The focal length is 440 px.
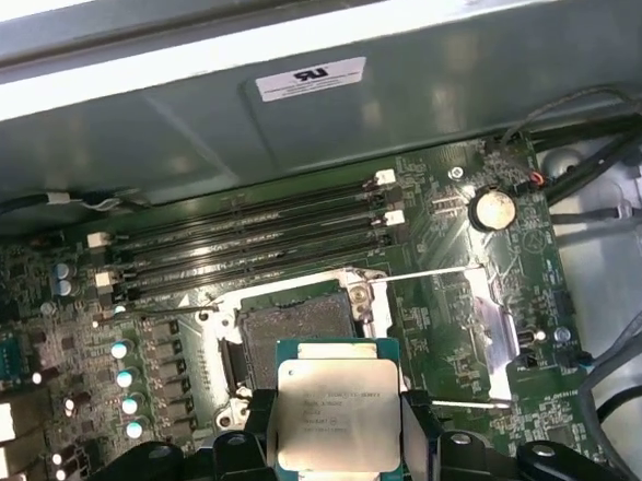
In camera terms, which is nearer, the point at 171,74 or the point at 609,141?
the point at 171,74

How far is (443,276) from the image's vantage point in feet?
0.753

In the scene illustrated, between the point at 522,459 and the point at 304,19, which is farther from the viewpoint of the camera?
the point at 522,459

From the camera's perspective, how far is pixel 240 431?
0.117 metres

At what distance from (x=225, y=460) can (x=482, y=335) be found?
6.48 inches

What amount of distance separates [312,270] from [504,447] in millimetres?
136

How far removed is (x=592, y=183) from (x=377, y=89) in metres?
0.176

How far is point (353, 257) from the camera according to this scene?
0.229 metres

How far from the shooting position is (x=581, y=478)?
0.097m

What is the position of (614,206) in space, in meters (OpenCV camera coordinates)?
(0.167, -0.020, 0.249)

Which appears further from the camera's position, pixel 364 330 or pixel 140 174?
pixel 364 330

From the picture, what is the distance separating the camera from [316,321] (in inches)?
8.84

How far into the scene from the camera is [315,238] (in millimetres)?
229

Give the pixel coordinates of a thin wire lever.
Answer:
[435,272]

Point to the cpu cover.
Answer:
[495, 336]

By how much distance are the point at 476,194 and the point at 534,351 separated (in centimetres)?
8.6

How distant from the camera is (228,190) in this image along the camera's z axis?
23.2cm

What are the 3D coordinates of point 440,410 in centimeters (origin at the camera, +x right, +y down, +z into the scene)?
(6.2, 8.9, 22.6)

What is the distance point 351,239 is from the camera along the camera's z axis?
0.228 meters
